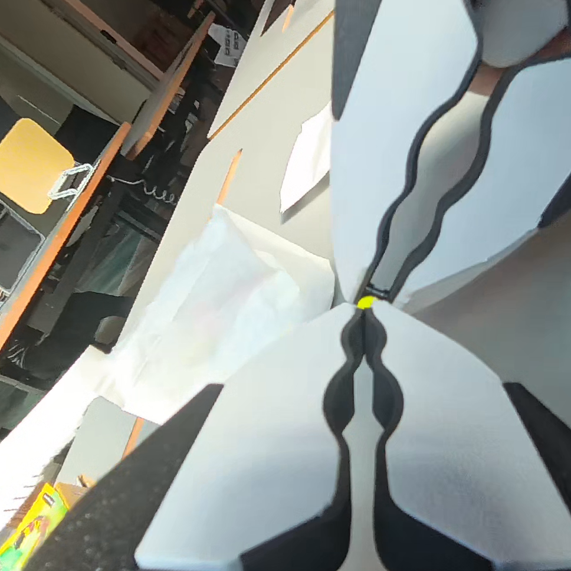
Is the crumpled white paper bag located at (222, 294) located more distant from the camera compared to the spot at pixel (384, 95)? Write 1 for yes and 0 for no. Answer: 1
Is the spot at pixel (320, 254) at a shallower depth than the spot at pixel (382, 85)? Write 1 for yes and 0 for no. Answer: 0
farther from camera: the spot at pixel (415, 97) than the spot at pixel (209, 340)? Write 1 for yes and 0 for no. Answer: 0
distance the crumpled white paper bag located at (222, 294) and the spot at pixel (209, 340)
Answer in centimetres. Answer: Roughly 2.4 cm.
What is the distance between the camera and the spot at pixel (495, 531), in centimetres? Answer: Roughly 5.9 cm.
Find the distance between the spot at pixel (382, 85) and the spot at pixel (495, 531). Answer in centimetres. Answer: Roughly 10.9 cm.
